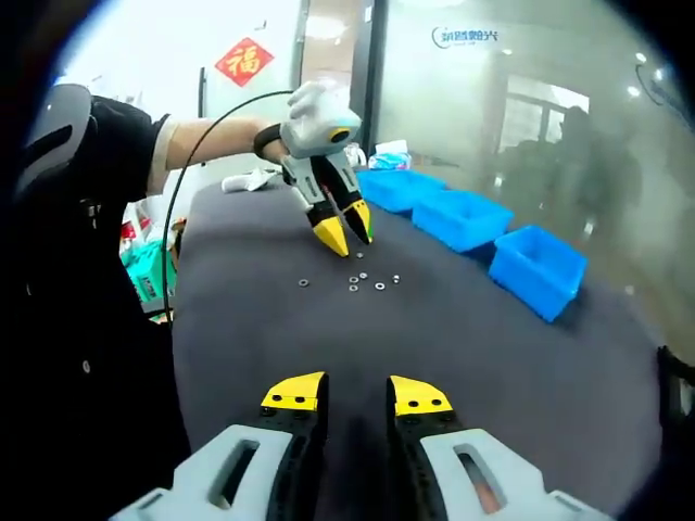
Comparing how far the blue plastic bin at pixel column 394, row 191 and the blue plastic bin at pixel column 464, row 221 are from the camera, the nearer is the blue plastic bin at pixel column 464, row 221.
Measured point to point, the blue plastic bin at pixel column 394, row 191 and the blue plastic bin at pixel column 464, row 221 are 15 cm apart.
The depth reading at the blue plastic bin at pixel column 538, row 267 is 20 cm.
